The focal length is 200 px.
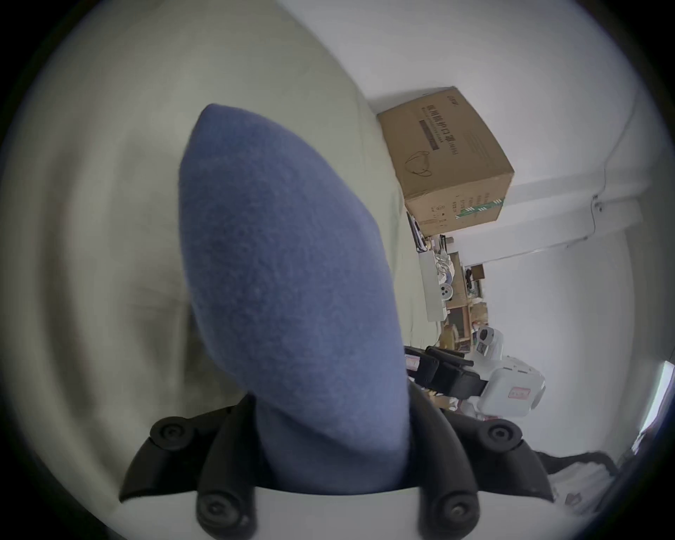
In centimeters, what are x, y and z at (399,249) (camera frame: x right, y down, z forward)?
(14.9, -5.2, 46.7)

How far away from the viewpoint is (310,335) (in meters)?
0.044

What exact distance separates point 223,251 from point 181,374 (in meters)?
0.078

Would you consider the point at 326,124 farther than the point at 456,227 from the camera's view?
No

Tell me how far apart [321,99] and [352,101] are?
285mm

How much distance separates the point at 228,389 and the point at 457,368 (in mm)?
225

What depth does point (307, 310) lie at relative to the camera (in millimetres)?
44

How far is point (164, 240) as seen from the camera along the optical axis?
0.249ft

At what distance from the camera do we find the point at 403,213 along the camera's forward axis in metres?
0.652

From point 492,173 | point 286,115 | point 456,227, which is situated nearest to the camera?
point 286,115

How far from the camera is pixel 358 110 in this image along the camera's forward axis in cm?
48.8

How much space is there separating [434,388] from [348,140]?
1.396ft

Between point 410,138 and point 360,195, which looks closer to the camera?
point 360,195

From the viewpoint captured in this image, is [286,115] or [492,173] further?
[492,173]

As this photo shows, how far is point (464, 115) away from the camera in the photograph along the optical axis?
2.004ft

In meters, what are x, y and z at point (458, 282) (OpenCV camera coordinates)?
(1.095, 0.106, 1.608)

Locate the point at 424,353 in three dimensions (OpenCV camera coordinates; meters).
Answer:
(0.108, 0.103, 0.219)

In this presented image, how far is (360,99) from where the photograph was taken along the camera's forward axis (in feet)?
1.976

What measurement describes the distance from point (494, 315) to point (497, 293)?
0.315m

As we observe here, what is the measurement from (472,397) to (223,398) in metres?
0.259

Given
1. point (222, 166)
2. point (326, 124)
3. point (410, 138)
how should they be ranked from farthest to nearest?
point (410, 138)
point (326, 124)
point (222, 166)

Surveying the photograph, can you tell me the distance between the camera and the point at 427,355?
0.214 meters

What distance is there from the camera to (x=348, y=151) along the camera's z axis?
31.2 centimetres
